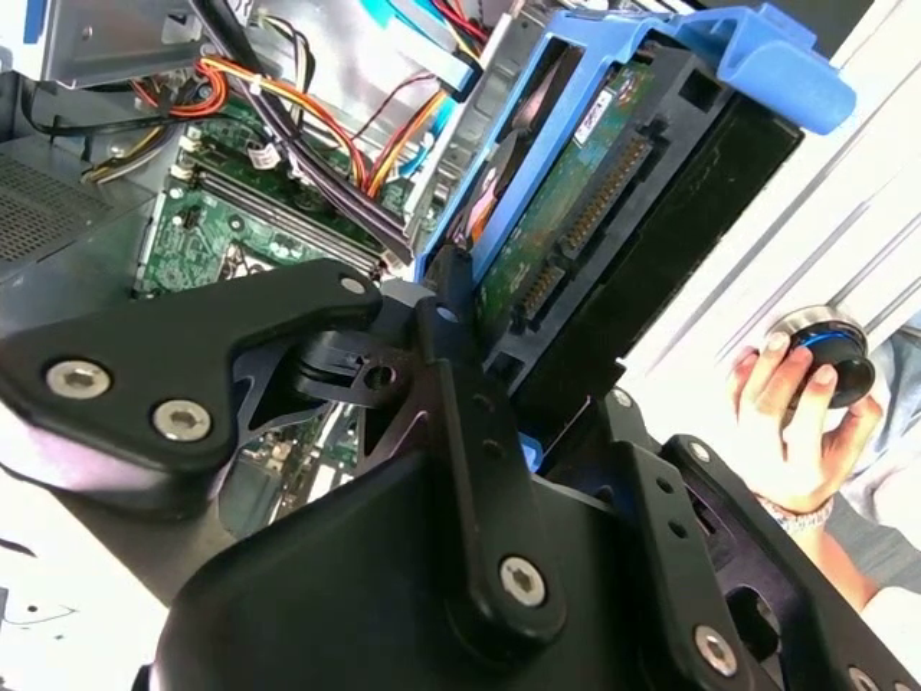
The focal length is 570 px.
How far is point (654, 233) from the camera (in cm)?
10.0
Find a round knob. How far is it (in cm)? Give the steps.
Position in the image: (836, 339)
Edges: (800, 310), (867, 393)
Apparent size = sqrt((867 - 800)^2 + (393 - 310)^2) = 107 px
Physical size: about 7.3 cm
Distance = focal length * physical size / apparent size = 570 * 7.3 / 107 = 38.9 cm
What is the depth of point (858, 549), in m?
1.674
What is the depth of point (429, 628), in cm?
6.2
